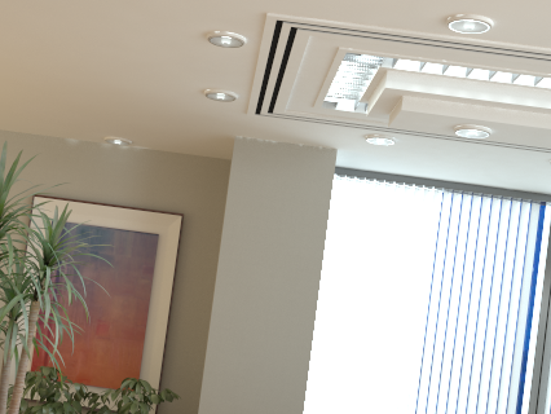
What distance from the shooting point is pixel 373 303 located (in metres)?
9.53

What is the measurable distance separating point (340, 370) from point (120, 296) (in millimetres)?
1941

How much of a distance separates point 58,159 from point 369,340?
304 cm

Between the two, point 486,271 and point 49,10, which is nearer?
point 49,10

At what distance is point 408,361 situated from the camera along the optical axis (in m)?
9.49

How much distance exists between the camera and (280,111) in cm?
794

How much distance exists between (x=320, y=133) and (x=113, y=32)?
2.30 meters

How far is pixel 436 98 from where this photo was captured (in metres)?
6.86

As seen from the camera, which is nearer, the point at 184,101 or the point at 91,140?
the point at 184,101

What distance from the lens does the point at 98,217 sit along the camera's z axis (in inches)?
379

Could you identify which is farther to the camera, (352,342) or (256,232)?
(352,342)

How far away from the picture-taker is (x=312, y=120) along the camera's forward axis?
808 cm

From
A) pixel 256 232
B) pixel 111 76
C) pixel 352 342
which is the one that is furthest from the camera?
pixel 352 342

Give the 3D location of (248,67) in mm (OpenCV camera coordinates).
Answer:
(-167, -834, 7027)

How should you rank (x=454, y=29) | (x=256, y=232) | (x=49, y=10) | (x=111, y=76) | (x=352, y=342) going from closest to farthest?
1. (x=454, y=29)
2. (x=49, y=10)
3. (x=111, y=76)
4. (x=256, y=232)
5. (x=352, y=342)

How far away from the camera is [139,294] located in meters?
9.54

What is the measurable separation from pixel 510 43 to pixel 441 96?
793mm

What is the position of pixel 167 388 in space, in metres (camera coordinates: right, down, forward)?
(-0.85, 1.44, 8.94)

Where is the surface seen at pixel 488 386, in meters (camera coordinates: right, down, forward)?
(1.75, 1.48, 9.52)

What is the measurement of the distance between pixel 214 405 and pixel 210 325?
612 millimetres

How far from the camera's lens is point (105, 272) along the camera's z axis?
9549mm

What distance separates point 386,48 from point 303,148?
8.59 feet

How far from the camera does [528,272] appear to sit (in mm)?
9677
